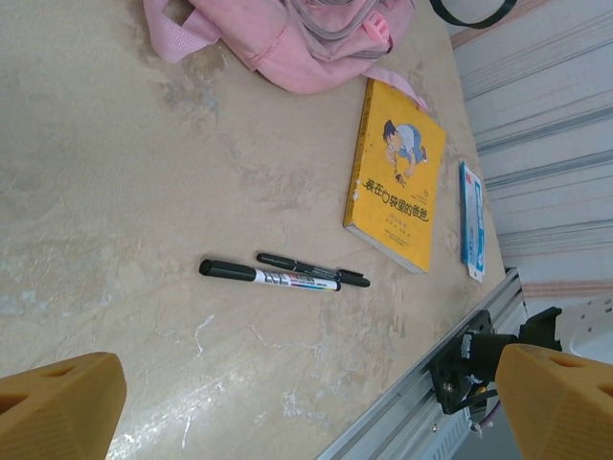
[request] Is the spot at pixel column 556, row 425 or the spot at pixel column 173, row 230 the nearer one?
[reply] The spot at pixel column 556, row 425
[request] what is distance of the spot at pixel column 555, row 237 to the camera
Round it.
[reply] ~0.70 meters
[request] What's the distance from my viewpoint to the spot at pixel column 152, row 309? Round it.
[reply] ~0.24 meters
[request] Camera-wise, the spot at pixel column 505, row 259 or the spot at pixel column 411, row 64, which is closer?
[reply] The spot at pixel column 411, row 64
